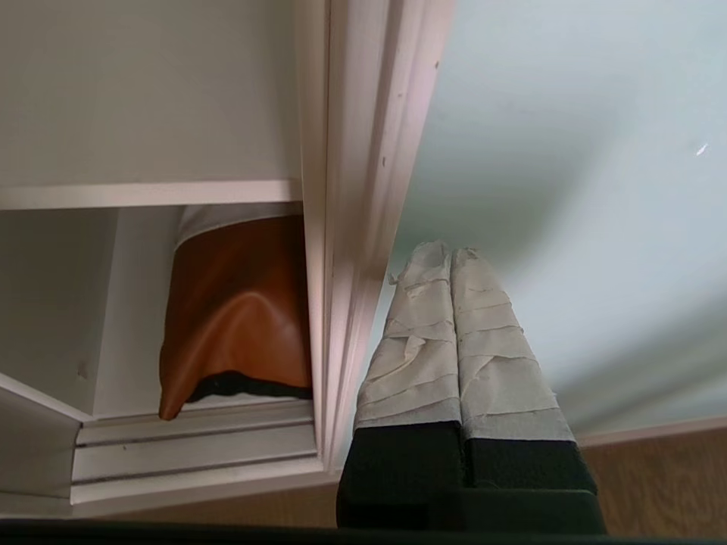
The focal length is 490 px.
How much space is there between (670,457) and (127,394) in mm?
791

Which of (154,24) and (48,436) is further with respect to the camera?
(48,436)

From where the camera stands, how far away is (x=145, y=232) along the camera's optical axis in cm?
69.6

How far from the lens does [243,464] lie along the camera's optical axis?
0.622 meters

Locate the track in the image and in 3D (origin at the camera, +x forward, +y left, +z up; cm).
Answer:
(192, 447), at (62.7, 21.2, -21.9)

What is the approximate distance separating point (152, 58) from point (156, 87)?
0.074 ft

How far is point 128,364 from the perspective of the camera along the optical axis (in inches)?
25.39

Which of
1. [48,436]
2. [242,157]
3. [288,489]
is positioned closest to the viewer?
[242,157]

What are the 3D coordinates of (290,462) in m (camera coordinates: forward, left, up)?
(0.627, 0.092, -0.240)

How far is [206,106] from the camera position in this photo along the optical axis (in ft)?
0.864

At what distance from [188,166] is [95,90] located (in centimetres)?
7.6

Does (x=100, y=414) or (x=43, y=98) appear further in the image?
(x=100, y=414)

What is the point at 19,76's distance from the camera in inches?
10.62

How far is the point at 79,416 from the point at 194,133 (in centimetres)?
45.2

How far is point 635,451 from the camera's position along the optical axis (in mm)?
739

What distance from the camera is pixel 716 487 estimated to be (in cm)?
71.1

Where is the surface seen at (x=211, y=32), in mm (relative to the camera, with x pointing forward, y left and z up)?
(292, 87, 139)

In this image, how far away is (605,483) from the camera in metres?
0.709
